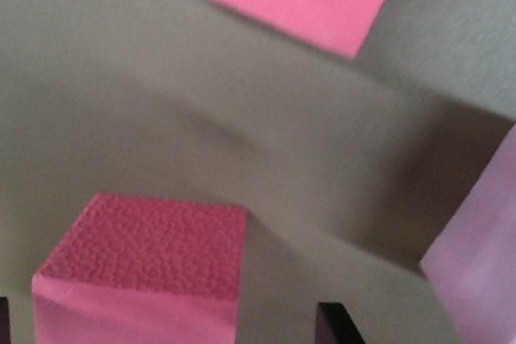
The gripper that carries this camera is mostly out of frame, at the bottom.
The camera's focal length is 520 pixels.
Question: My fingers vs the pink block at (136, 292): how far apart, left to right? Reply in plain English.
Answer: For the pink block at (136, 292): 0.6 centimeters to the left.

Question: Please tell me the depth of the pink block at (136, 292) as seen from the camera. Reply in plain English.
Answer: The pink block at (136, 292) sits about 14.6 centimeters away.

